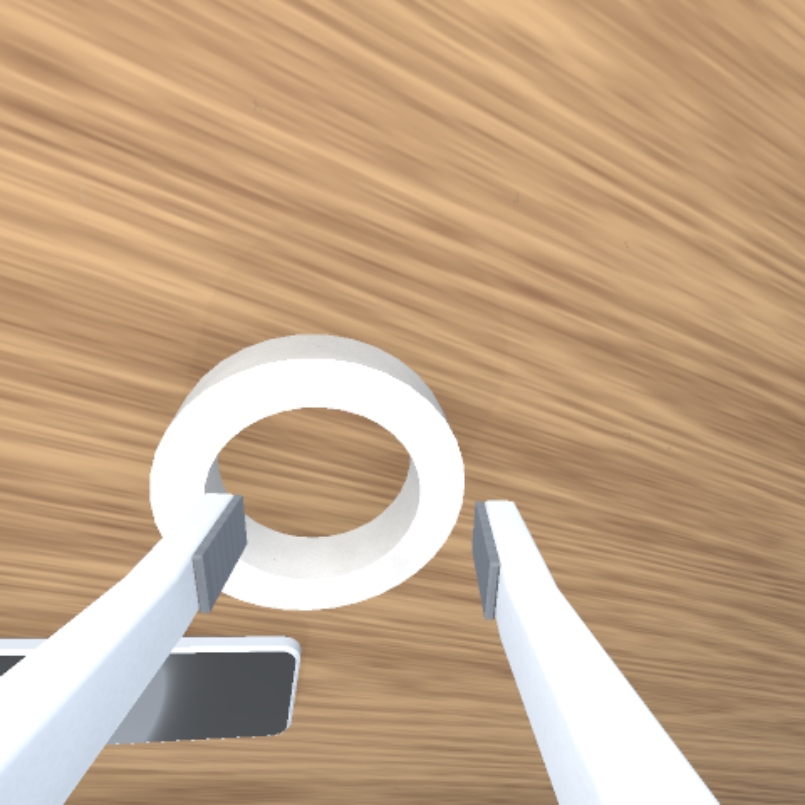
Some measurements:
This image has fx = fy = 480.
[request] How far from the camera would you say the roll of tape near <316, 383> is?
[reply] 152 mm
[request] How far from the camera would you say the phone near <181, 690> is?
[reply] 226 mm
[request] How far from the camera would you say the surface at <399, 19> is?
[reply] 134 mm
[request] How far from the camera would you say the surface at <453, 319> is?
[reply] 176 mm
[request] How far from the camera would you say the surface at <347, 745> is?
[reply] 281 mm
